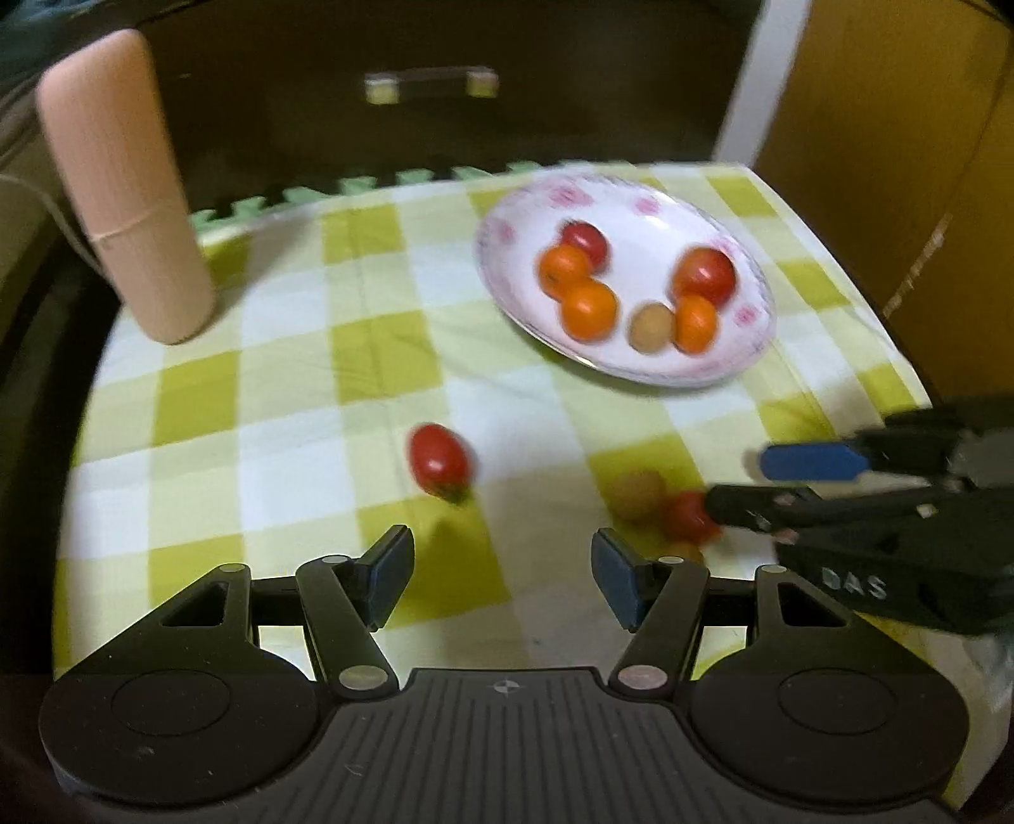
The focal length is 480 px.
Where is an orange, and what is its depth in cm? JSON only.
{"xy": [589, 307], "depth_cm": 23.7}
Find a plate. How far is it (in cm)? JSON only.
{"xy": [649, 227], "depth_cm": 30.9}
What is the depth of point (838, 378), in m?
0.273
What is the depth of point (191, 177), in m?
0.278
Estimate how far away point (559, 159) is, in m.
0.363
